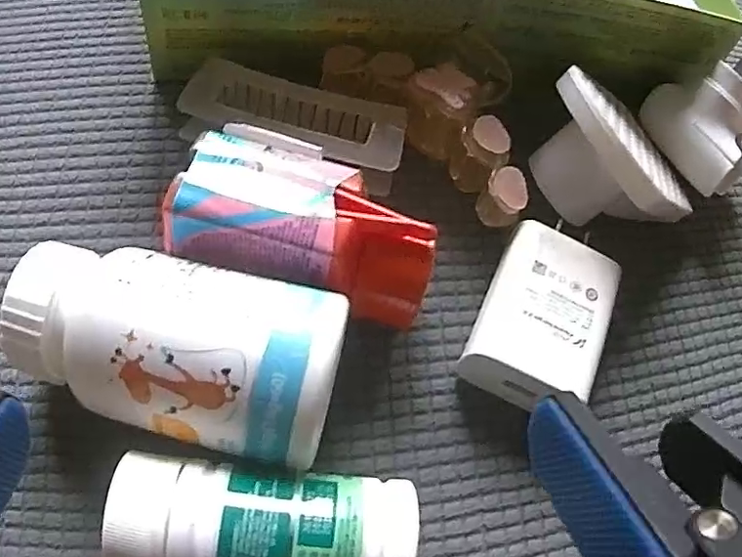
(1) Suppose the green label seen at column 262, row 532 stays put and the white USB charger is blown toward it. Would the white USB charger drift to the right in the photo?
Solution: no
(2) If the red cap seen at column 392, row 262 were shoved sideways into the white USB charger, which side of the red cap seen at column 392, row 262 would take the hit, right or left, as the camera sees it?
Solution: right
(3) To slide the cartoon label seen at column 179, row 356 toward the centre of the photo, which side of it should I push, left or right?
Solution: left
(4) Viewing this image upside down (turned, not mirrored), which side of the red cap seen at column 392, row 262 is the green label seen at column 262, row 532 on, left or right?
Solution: right
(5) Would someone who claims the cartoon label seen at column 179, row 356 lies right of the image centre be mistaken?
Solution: yes
